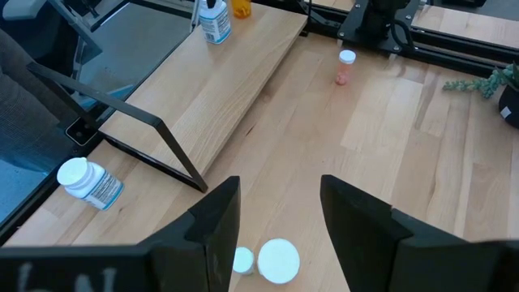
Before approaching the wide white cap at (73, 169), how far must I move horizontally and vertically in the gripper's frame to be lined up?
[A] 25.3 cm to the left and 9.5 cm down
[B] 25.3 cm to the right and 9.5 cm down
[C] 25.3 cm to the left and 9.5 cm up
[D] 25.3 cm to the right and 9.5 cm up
A
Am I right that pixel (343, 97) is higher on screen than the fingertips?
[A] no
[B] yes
B
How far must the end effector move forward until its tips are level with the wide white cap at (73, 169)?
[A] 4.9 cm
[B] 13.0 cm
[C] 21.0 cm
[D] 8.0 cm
C
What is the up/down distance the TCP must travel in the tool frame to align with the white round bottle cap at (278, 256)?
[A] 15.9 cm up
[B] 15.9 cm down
B
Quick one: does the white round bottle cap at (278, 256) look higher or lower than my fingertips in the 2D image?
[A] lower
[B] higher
A
